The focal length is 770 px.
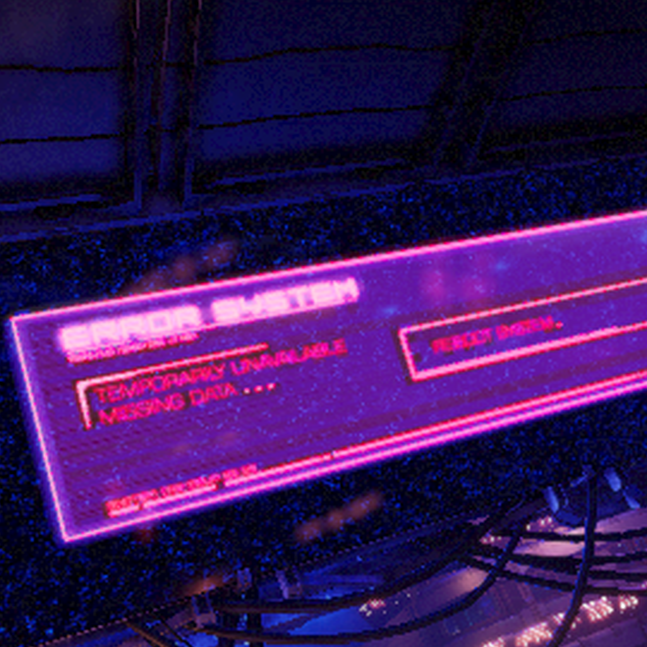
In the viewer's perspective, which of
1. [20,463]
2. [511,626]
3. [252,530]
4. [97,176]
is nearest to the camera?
[20,463]

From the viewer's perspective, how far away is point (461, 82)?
10993 millimetres

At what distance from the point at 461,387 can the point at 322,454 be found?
86.4 inches

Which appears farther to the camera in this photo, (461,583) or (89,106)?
(461,583)

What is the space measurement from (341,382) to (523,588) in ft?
93.6

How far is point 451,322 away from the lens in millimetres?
10403

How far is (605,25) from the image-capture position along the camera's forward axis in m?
11.1

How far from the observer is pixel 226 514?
848 centimetres

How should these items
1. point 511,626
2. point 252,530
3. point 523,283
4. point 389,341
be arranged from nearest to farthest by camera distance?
point 252,530 → point 389,341 → point 523,283 → point 511,626

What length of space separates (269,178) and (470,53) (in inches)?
118

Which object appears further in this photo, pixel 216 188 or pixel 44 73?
pixel 216 188

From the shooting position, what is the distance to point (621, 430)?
1089 centimetres

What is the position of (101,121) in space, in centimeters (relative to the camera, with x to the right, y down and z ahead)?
(-253, -222, 880)

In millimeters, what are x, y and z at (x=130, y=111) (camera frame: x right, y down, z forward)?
(-2199, -2323, 8809)

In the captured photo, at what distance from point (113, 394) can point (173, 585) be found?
223 centimetres

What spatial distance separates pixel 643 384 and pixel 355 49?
6.11 meters

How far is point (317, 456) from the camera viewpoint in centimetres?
910

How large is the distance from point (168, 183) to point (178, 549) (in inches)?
179

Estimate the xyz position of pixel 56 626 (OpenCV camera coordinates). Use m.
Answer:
(-2.78, 3.15, 7.45)

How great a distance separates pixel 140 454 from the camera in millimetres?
8341

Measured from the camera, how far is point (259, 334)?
30.6 ft

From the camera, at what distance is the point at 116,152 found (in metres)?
9.18

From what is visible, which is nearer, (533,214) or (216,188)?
(216,188)
